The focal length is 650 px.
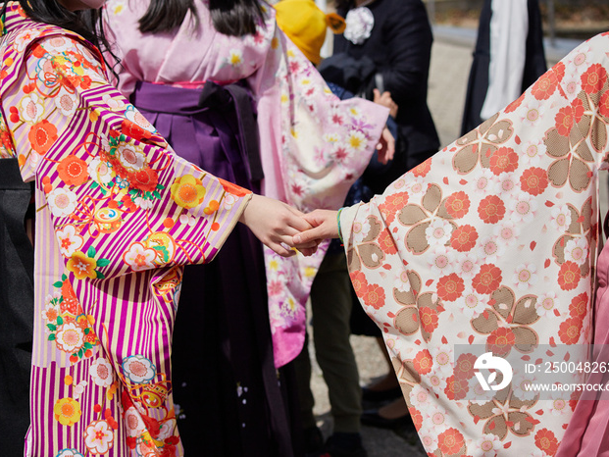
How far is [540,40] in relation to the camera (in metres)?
3.33

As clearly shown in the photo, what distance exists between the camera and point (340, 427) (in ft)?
8.65

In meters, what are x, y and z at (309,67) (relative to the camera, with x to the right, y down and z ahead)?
(0.02, -0.59, 2.38)

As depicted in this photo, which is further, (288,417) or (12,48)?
(288,417)

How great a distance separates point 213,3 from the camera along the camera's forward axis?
215 centimetres

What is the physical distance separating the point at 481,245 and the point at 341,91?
3.95 ft

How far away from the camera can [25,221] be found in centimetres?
165

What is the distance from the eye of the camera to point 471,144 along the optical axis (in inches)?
65.1

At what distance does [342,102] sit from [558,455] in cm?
136

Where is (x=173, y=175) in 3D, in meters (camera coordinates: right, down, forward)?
(-0.33, -0.14, 1.63)

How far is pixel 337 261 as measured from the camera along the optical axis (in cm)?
261

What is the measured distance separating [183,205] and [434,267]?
656mm

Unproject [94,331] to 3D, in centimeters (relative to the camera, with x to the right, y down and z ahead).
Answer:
(-52, 25, 158)

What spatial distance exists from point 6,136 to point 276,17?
119 cm

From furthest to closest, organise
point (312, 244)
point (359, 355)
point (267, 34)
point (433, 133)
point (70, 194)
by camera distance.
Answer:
point (359, 355)
point (433, 133)
point (267, 34)
point (312, 244)
point (70, 194)

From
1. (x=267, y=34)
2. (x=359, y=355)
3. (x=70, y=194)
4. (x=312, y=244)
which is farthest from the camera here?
(x=359, y=355)

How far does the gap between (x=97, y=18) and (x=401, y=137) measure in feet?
4.62

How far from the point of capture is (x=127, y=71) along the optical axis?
2.14 m

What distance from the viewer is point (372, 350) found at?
142 inches

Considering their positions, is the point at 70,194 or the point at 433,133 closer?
the point at 70,194

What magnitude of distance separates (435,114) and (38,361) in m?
7.98

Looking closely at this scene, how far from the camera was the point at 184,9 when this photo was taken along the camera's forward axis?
2087 millimetres

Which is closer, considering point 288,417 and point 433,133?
point 288,417
